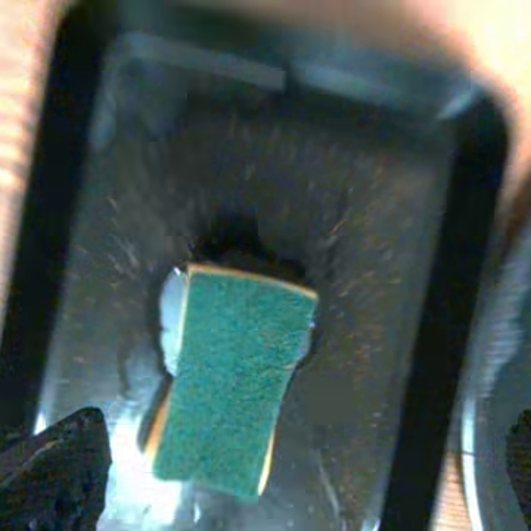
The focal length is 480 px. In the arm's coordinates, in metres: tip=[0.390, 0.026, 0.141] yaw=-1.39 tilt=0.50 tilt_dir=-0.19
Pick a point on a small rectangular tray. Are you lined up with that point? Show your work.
Small rectangular tray: pixel (40, 266)
Going straight down, the gripper lands at: (256, 347)
Gap right in the image ≈ -0.088 m
Gap up in the image ≈ 0.033 m
Image right, in the arm's axes = (cos(yaw), sin(yaw)) = (cos(-1.39), sin(-1.39)) = (0.180, -0.984)
Image up, in the arm's axes = (-sin(yaw), cos(yaw)) = (0.984, 0.180)
Move = gap right × image right + gap up × image up = -0.088 × (0.180, -0.984) + 0.033 × (0.984, 0.180) = (0.017, 0.093) m
New position = tip + move = (0.390, 0.026) + (0.017, 0.093) = (0.407, 0.119) m
Distance to move = √(0.017² + 0.093²) = 0.095 m
Lined up (within 0.02 m)? 0.095 ≥ 0.02, so no
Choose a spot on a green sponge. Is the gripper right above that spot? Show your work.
Green sponge: pixel (232, 375)
Going straight down, the gripper lands at: (256, 347)
Gap right in the image ≈ -0.010 m
Gap up in the image ≈ -0.012 m
Image right, in the arm's axes = (cos(yaw), sin(yaw)) = (cos(-1.39), sin(-1.39)) = (0.180, -0.984)
Image up, in the arm's axes = (-sin(yaw), cos(yaw)) = (0.984, 0.180)
Move = gap right × image right + gap up × image up = -0.010 × (0.180, -0.984) + (-0.012) × (0.984, 0.180) = (-0.014, 0.008) m
New position = tip + move = (0.390, 0.026) + (-0.014, 0.008) = (0.376, 0.034) m
Distance to move = √((-0.014)² + 0.008²) = 0.016 m
Lined up (within 0.02 m)? 0.016 < 0.02, so yes
